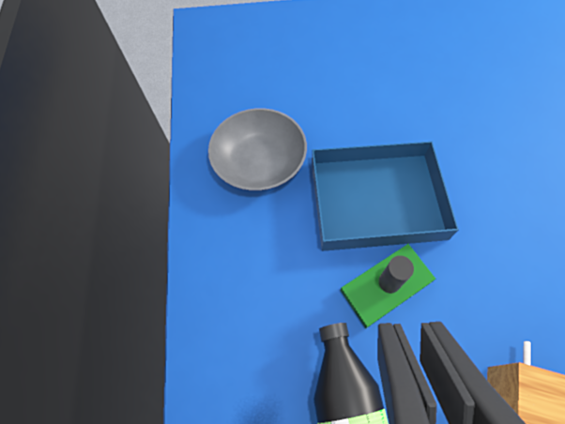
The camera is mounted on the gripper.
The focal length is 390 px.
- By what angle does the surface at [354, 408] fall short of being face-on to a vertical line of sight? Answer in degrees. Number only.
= 1
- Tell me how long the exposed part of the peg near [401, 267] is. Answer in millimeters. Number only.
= 60
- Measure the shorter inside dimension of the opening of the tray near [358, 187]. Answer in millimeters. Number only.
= 125
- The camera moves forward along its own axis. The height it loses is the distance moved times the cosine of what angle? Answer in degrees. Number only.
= 24
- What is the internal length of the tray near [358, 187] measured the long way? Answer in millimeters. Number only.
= 160
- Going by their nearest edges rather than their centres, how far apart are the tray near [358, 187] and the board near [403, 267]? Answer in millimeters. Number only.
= 4
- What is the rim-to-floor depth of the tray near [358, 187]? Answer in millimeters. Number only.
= 34
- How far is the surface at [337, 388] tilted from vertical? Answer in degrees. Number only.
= 58
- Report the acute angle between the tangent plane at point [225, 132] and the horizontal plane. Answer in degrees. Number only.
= 54
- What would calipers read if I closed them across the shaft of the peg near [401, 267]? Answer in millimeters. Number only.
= 26
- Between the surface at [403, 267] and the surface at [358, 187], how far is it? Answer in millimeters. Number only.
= 154
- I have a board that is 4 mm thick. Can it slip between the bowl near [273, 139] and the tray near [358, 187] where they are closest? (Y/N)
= Y
